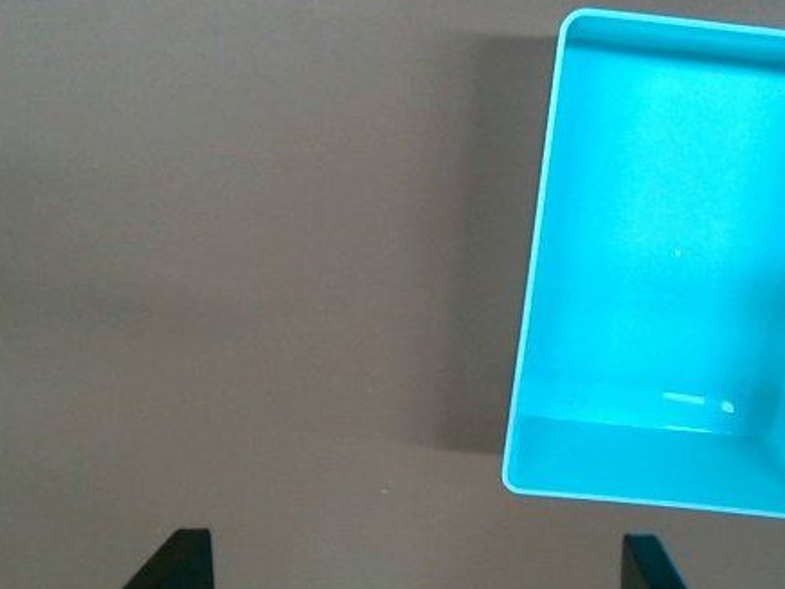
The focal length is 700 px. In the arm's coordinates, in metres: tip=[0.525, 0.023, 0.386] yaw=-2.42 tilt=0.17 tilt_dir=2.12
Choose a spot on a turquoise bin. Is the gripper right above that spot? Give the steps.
Turquoise bin: pixel (740, 175)
Where the gripper would land: (465, 232)
Gap right in the image ≈ 0.207 m
Gap up in the image ≈ 0.043 m
Image right, in the arm's axes = (cos(yaw), sin(yaw)) = (cos(-2.42), sin(-2.42)) = (-0.751, -0.661)
Image up, in the arm's axes = (-sin(yaw), cos(yaw)) = (0.661, -0.751)
Move = gap right × image right + gap up × image up = 0.207 × (-0.751, -0.661) + 0.043 × (0.661, -0.751) = (-0.127, -0.169) m
Target = tip + move = (0.525, 0.023) + (-0.127, -0.169) = (0.398, -0.146) m
Distance to move = √((-0.127)² + (-0.169)²) = 0.211 m
Lined up (within 0.02 m)? 0.211 ≥ 0.02, so no
